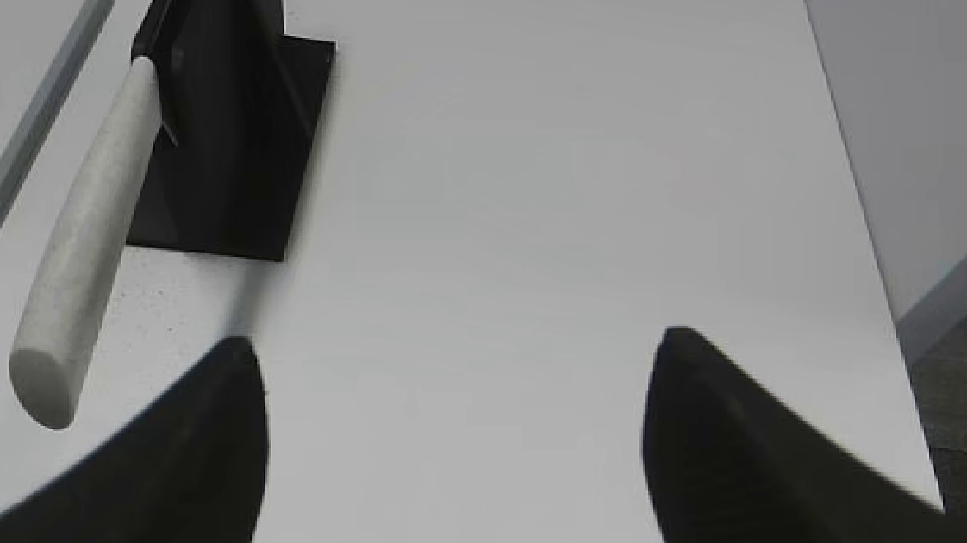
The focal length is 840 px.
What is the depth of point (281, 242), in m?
0.42
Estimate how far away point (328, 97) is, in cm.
48.5
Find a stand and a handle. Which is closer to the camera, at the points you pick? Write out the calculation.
Stand: at (235, 100), depth ≈ 40.0 cm
Handle: at (85, 247), depth ≈ 26.6 cm
Comparison: 26.6 < 40.0
Answer: handle
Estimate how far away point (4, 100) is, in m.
0.45
